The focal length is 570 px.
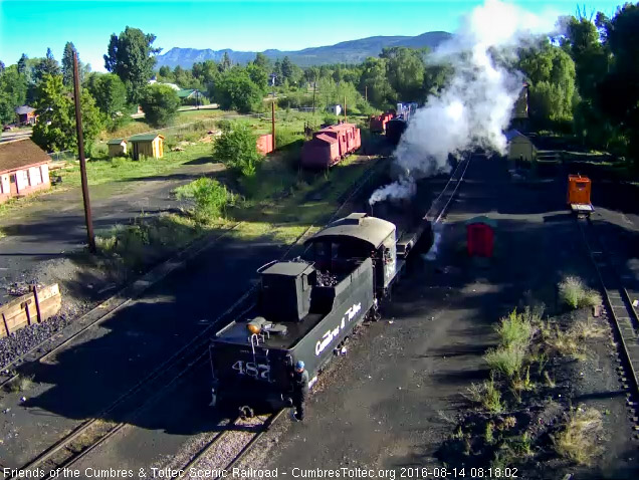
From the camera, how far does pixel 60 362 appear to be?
1511 centimetres

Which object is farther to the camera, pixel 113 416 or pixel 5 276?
pixel 5 276

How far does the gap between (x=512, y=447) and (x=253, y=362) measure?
5.24 meters

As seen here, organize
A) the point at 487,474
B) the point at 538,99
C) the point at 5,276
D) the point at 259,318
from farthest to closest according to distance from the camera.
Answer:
the point at 538,99 → the point at 5,276 → the point at 259,318 → the point at 487,474

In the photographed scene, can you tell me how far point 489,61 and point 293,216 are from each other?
53.6ft

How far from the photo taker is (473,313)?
17.3m

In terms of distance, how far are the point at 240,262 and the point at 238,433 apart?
11.4 m

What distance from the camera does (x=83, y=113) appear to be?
47.8 m

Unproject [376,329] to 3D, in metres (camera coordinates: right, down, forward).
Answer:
(1.63, 2.59, 16.47)

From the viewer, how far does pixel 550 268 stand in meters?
21.0

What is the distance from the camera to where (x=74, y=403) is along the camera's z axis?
13.2 meters

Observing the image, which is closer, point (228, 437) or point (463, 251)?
point (228, 437)

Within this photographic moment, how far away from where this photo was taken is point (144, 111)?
7094 centimetres

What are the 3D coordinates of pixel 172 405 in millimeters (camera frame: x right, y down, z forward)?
(-3309, 3716, 12867)

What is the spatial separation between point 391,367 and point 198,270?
10.2 metres

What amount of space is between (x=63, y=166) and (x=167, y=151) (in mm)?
11003

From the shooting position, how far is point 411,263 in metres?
21.2

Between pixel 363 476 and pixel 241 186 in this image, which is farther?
pixel 241 186

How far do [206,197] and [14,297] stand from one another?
1163 cm

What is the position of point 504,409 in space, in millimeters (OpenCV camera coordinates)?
(3909, 3570, 12070)

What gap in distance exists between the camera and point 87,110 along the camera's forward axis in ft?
158

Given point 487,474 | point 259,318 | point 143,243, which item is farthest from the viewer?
point 143,243

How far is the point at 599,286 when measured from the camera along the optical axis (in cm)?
1917
